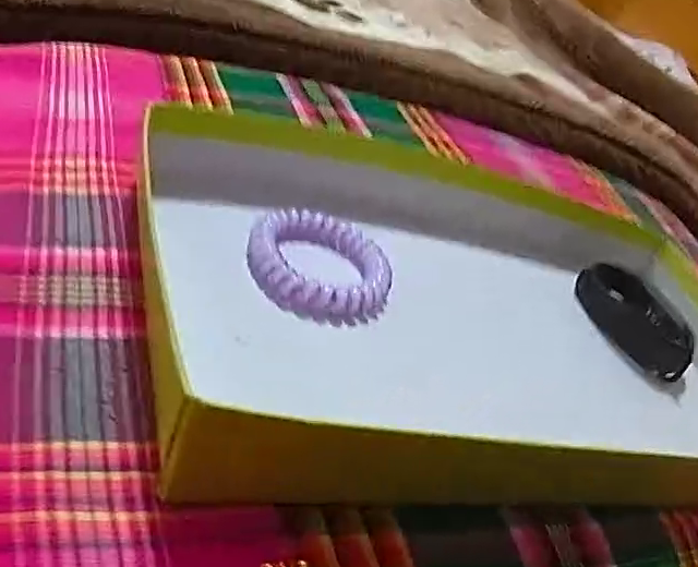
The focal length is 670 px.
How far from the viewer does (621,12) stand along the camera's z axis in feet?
5.65

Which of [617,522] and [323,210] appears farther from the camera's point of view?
[323,210]

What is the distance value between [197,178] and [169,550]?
0.15 meters

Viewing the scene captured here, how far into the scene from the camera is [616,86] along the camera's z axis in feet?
3.87

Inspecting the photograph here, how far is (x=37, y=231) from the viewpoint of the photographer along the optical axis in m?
0.20

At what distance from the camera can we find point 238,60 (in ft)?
1.61

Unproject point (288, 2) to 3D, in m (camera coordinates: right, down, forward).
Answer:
(-0.059, -0.372, 0.827)

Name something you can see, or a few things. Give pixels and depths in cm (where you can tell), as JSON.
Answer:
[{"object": "purple spiral hair tie", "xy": [320, 265]}, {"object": "yellow-green box", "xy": [423, 469], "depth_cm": 15.6}, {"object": "black band", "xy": [636, 321]}]

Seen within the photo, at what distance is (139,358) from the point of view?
0.17 metres

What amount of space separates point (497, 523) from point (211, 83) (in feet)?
0.87

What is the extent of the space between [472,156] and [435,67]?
0.755ft

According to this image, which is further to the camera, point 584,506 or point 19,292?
point 584,506

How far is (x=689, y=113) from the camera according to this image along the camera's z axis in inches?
39.58

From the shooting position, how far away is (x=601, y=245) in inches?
13.21

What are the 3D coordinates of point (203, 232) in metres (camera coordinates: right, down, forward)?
(-0.050, -0.018, 0.231)

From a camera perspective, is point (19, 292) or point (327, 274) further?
point (327, 274)

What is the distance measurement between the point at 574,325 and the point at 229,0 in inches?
22.19

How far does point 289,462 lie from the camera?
14.2 cm
